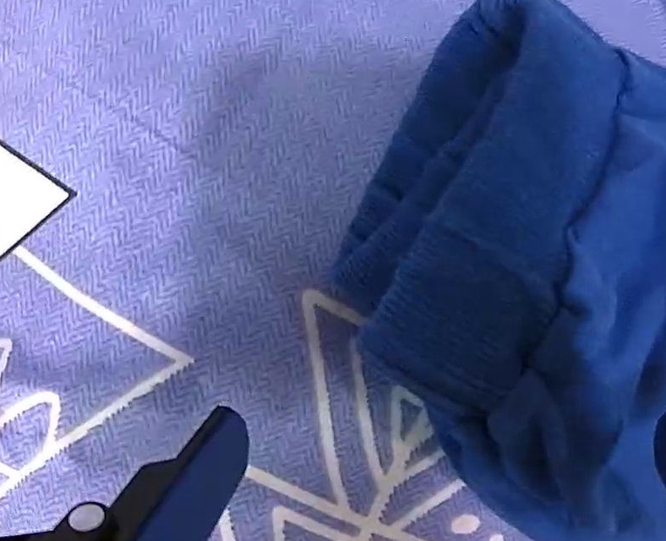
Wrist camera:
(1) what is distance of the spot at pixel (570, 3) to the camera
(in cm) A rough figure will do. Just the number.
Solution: 16
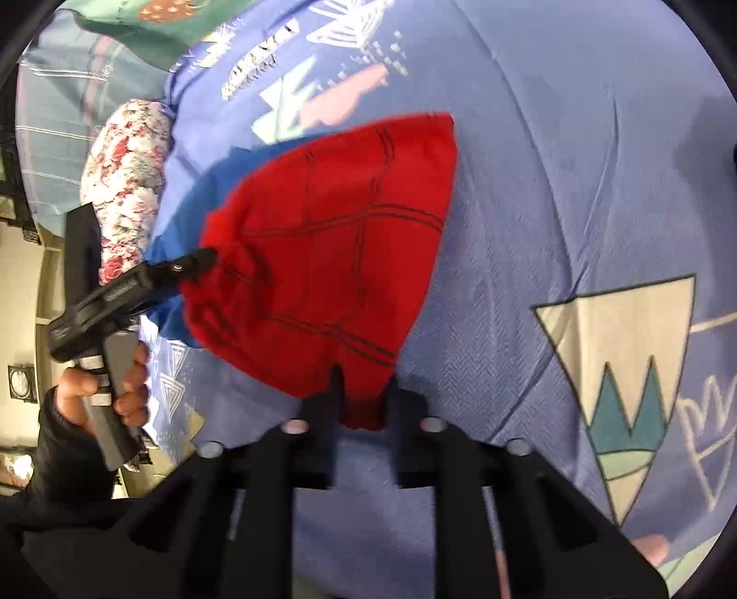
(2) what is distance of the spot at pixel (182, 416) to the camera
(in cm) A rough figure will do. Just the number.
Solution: 29
